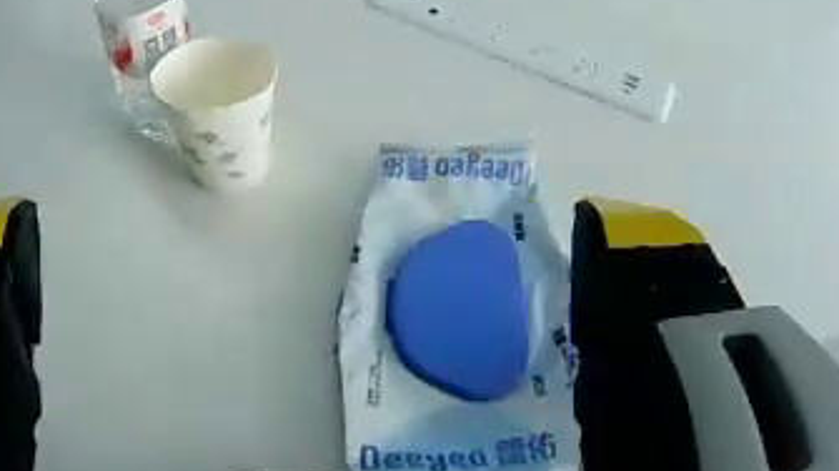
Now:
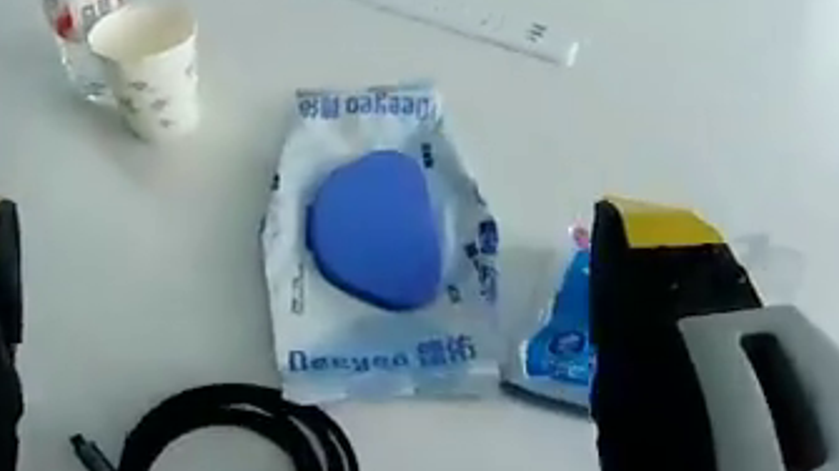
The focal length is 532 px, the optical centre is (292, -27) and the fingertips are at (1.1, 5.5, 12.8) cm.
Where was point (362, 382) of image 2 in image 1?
out of view
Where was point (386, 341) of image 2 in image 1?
[464, 437]
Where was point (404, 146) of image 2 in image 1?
[495, 216]
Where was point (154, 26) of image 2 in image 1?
[227, 72]
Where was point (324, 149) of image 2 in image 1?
[409, 214]
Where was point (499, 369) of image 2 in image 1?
[577, 467]
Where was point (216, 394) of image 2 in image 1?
out of view
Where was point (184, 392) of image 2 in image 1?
out of view
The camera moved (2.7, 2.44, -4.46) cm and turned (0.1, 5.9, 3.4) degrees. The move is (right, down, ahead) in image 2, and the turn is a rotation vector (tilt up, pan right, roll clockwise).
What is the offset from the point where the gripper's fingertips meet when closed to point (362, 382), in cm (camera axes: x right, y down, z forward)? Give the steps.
Match in image 1: out of view, so can't triangulate
Estimated depth: about 19.1 cm
Right of the camera: about 3.2 cm
Down from the camera: about 19.0 cm
From the fingertips = (right, down, depth) - fingertips = (3.2, 19.0, 19.1) - (1.1, 5.5, 12.8) = (2.1, 13.5, 6.3) cm
Would closing now pinch that exact spot? no
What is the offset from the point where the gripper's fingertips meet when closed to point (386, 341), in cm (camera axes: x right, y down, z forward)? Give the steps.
Match in image 1: (464, 437)
Lens distortion: too large to triangulate
Estimated depth: about 21.7 cm
Right of the camera: about 4.7 cm
Down from the camera: about 18.5 cm
From the fingertips = (right, down, depth) - fingertips = (4.7, 18.5, 21.7) - (1.1, 5.5, 12.8) = (3.6, 13.0, 8.9) cm
Would closing now pinch that exact spot? no
